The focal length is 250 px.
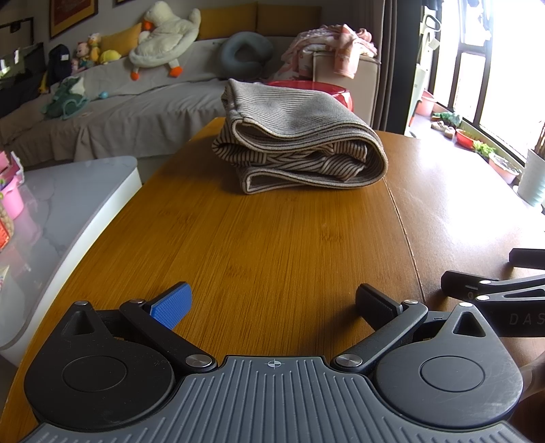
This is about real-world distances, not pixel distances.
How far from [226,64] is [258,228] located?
1323 mm

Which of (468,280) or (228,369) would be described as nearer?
(228,369)

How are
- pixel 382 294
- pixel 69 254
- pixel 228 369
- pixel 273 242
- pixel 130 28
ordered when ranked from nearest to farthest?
pixel 228 369, pixel 382 294, pixel 273 242, pixel 69 254, pixel 130 28

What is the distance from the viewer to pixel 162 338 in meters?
0.071

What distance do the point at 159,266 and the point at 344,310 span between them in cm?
13.0

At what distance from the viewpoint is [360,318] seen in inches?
5.52

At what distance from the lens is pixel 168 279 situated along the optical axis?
161mm

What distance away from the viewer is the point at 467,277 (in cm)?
11.7

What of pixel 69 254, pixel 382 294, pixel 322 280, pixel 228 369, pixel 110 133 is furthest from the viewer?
pixel 110 133

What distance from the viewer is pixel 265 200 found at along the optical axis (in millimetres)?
232

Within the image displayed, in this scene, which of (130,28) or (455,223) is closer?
(455,223)

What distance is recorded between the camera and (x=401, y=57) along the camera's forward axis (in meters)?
0.995

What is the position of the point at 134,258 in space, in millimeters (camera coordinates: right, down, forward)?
(-106, 26, 174)

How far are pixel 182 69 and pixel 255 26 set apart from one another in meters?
0.527

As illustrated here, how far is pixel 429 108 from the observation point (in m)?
2.702

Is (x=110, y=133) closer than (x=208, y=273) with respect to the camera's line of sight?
No

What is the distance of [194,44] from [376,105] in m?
1.104

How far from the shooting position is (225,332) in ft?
0.440

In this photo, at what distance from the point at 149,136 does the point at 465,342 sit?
1.146 meters

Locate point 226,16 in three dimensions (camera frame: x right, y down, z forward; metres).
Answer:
(-0.296, -1.302, 1.178)

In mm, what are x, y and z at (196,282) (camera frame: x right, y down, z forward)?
(-51, 38, 161)

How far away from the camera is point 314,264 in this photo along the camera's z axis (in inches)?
6.88

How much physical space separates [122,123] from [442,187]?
1.168m
